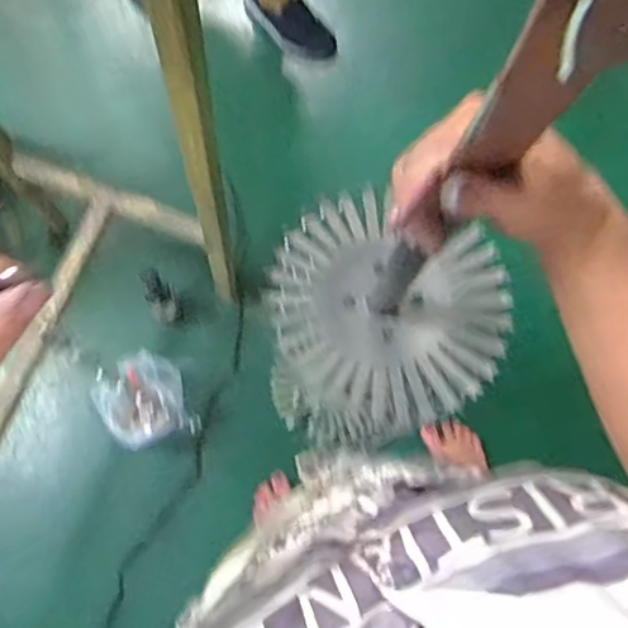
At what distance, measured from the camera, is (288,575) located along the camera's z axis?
34.6 cm

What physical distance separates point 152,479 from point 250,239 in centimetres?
48.9

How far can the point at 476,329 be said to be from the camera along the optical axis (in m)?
0.623

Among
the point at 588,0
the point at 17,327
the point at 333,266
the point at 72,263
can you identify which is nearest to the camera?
the point at 588,0

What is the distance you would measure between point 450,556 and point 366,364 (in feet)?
1.035

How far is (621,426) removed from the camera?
0.407 metres

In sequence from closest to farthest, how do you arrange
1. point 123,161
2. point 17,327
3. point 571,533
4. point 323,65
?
point 17,327 < point 571,533 < point 323,65 < point 123,161

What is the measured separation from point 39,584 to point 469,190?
3.862 feet

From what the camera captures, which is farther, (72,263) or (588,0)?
(72,263)

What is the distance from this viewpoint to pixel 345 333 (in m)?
0.626

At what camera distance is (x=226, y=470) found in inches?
51.35

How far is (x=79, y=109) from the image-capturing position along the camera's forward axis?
1683 millimetres

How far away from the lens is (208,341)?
4.341 feet

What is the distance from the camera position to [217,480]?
1.302 meters

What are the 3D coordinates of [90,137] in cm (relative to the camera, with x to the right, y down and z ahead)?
(-57.3, -45.3, 171.4)

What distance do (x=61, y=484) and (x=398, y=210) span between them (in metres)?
1.121

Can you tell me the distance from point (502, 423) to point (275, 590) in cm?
105.0

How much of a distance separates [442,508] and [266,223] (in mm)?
1116

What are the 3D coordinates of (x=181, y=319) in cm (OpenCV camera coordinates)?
(-25.7, 0.7, 134.0)

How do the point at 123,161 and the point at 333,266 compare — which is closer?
the point at 333,266

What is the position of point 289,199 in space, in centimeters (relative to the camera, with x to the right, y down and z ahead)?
(-5.3, -23.6, 140.8)

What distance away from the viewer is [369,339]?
623mm

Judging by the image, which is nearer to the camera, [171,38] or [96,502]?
[171,38]
